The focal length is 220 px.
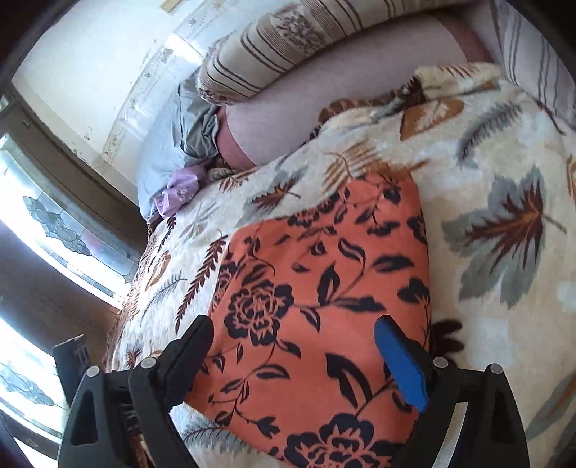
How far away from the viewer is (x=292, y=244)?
0.726 feet

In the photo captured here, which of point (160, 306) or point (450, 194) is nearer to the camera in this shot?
point (450, 194)

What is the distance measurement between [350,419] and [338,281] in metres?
0.10

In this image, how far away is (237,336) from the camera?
7.41 inches

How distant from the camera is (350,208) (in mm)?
203

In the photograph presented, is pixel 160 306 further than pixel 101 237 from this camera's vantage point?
No

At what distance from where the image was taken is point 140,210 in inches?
32.35

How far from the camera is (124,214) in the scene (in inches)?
39.50

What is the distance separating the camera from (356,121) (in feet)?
1.19

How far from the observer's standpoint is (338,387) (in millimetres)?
116

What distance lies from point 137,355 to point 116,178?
3.681 ft

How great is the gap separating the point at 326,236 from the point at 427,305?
10.9 centimetres

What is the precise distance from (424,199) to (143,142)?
1.11 m

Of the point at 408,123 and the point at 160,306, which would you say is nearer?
the point at 408,123

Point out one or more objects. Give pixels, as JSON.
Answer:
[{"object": "window", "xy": [43, 230]}]

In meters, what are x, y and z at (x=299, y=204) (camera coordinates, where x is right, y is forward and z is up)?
(0.011, 0.322, 0.072)

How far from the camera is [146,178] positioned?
753mm

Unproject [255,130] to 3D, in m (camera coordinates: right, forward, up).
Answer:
(-0.091, 0.485, 0.305)
